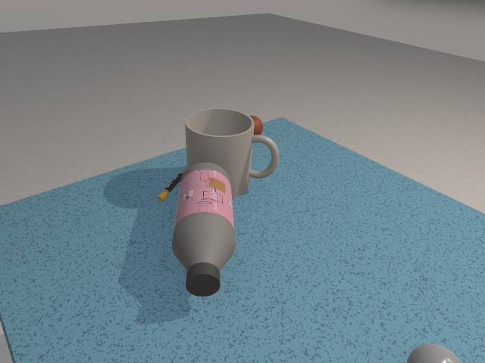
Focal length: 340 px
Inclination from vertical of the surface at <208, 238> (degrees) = 58 degrees
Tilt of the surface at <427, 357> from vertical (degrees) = 55 degrees
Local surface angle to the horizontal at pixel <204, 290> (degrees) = 90 degrees
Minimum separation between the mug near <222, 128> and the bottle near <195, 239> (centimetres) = 0.9 centimeters
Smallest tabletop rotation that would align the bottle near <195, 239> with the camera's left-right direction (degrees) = 86 degrees
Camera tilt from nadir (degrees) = 56 degrees
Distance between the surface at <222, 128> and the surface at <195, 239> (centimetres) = 21.8 centimeters
